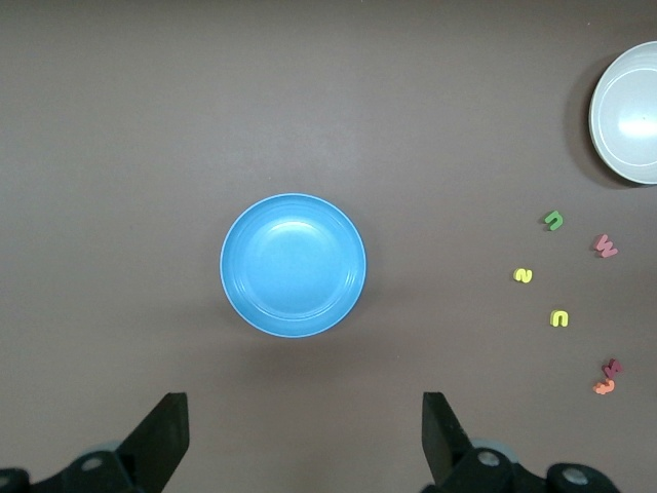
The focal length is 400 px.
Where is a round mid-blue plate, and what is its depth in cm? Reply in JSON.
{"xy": [293, 266], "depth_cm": 55.9}
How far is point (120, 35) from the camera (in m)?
0.52
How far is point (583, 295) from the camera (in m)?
0.60
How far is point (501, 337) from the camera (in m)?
0.60
